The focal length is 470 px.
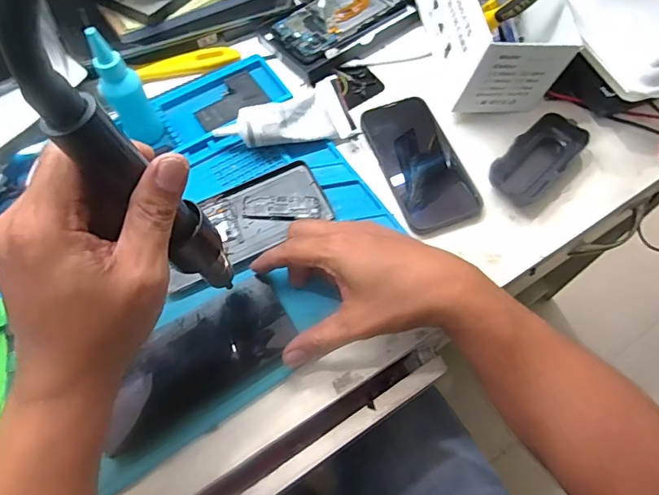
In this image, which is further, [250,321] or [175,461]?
[250,321]

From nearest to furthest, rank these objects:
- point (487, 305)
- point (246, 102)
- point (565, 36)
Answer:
point (487, 305) < point (565, 36) < point (246, 102)

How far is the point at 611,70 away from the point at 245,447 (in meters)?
0.452

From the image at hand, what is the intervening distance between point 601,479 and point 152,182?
1.194 feet

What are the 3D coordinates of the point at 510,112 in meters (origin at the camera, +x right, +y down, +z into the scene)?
(0.192, -0.143, 0.478)

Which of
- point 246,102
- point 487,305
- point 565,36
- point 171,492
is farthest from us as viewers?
point 246,102

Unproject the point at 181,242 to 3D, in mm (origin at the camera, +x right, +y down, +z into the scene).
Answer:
(-95, -4, 308)

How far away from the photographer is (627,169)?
1.480ft

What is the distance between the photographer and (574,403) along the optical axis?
1.070 ft

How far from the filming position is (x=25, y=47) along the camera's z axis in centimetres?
19.3

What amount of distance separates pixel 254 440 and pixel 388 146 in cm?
58.5

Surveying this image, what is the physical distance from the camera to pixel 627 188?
435mm

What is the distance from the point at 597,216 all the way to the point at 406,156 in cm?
44.1

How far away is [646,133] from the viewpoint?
0.458m

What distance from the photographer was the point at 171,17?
1.669 ft

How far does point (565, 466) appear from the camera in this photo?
0.345 metres

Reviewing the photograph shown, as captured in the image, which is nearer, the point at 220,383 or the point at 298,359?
the point at 298,359

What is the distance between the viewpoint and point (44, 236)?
23.5 cm

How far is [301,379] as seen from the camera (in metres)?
0.383

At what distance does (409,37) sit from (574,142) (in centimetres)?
22.1

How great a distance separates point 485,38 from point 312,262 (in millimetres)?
252

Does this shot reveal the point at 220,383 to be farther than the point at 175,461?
Yes

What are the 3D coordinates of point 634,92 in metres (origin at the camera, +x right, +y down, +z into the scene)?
(0.273, -0.139, 0.397)
